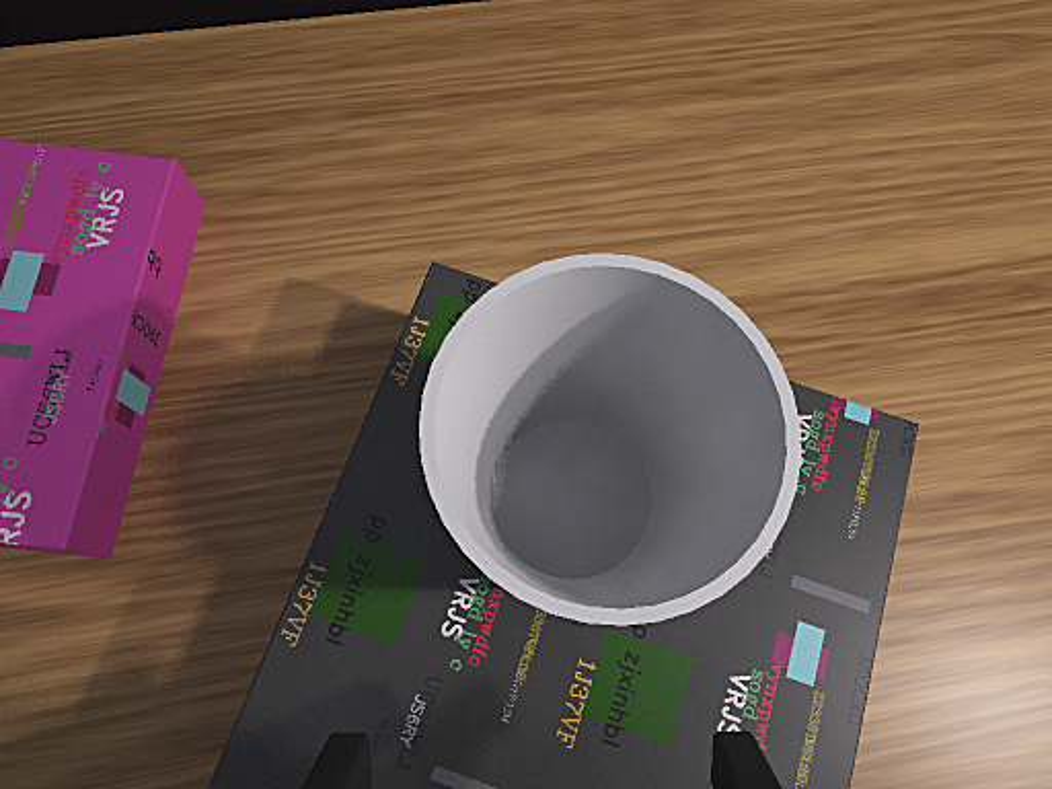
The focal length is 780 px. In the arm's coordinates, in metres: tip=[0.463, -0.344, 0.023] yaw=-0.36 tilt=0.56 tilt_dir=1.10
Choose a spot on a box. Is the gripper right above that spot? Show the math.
Box: at (551, 681)
Where the gripper would land: (525, 726)
Error right in the picture ≈ 0.008 m
Error up in the picture ≈ 0.013 m
Picture right, in the arm's axes = (cos(yaw), sin(yaw)) = (cos(-0.36), sin(-0.36)) = (0.936, -0.352)
Picture up, in the arm's axes = (-sin(yaw), cos(yaw)) = (0.352, 0.936)
Move = error right × picture right + error up × picture up = 0.008 × (0.936, -0.352) + 0.013 × (0.352, 0.936) = (0.012, 0.009) m
Target = tip + move = (0.463, -0.344) + (0.012, 0.009) = (0.475, -0.335) m
Length of the move = √(0.012² + 0.009²) = 0.015 m
Lined up (within 0.02 m)? 0.015 < 0.02, so yes
